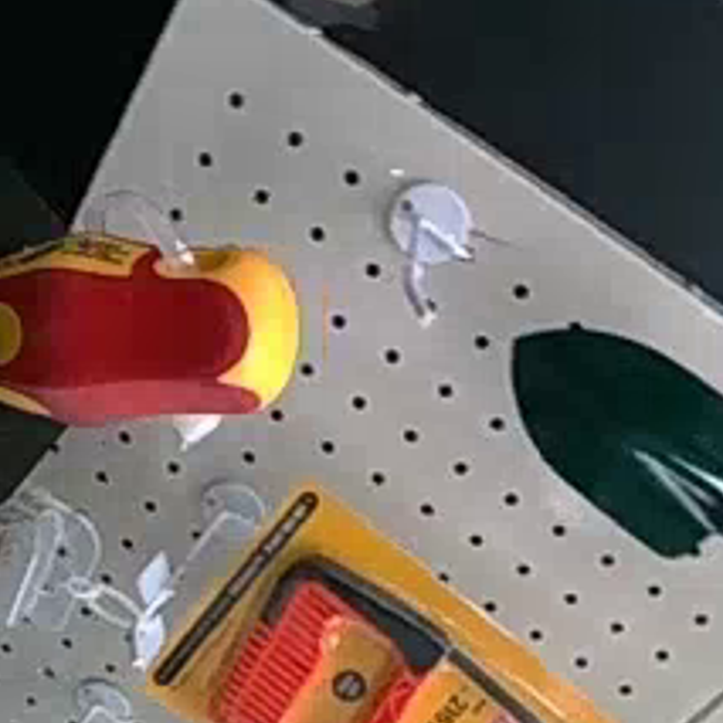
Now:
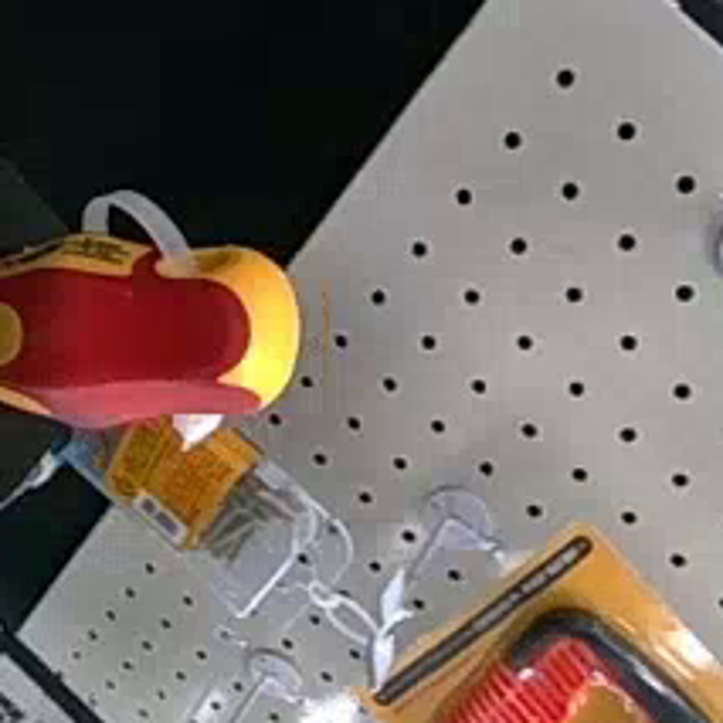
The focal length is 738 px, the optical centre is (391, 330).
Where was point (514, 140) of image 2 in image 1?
[206, 159]
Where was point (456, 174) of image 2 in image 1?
[166, 196]
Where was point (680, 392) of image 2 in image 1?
[391, 357]
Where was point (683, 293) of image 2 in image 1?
[372, 270]
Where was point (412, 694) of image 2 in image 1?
[188, 668]
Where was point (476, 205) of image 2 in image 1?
[188, 220]
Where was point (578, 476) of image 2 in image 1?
[327, 449]
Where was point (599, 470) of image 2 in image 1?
[342, 440]
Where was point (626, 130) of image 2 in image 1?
[294, 139]
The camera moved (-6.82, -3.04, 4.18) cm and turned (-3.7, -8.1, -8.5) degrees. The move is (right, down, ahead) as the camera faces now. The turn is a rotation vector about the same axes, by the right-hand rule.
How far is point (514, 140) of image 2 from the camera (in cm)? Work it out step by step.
In image 1: (206, 159)
Lens distortion: small
With the camera's turn undone = (206, 159) rotated by (3.7, 8.1, 8.5) degrees = (342, 95)
Disparity in x = 342 - 514 = -172 px
Pixels from centre = 342 - 391 = -49 px
Depth = (focal length * move right - pixels from centre * move ahead) / disparity = (738 * (-6.82) - (-49) * 4.18) / (-172) = (-5033.16 - (-204.82)) / (-172) = -4828.34 / (-172) = 28.1 cm
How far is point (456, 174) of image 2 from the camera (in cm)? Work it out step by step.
In image 1: (166, 196)
Lens distortion: small
With the camera's turn undone = (166, 196) rotated by (3.7, 8.1, 8.5) degrees = (298, 127)
Disparity in x = 298 - 456 = -158 px
Pixels from centre = 298 - 391 = -93 px
Depth = (focal length * move right - pixels from centre * move ahead) / disparity = (738 * (-6.82) - (-93) * 4.18) / (-158) = (-5033.16 - (-388.74)) / (-158) = -4644.42 / (-158) = 29.4 cm
